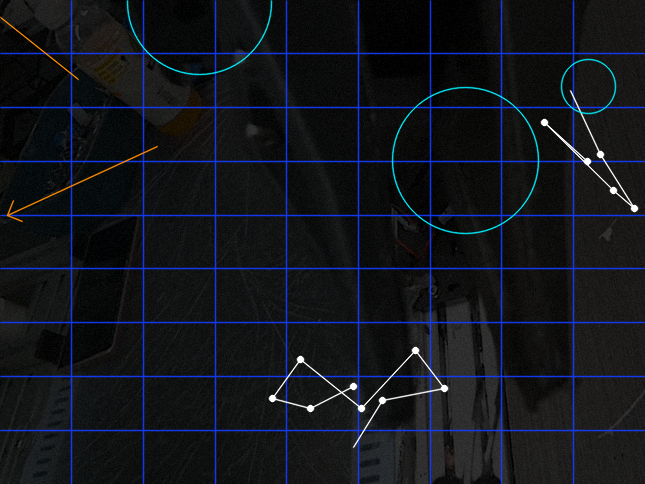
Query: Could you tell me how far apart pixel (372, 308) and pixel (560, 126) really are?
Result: Looks like 1.7 inches.
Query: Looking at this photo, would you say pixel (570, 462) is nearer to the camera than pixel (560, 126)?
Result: No.
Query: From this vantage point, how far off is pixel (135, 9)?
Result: Looks like 5.1 inches.
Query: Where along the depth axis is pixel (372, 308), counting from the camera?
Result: About 3.7 inches.
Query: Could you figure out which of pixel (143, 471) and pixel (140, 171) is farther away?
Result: It's pixel (140, 171).
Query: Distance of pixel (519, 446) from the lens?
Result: Its depth is about 16.4 inches.
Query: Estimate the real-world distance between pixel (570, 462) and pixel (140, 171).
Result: ~24.8 inches
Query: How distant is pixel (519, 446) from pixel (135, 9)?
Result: Around 15.1 inches, point to point.
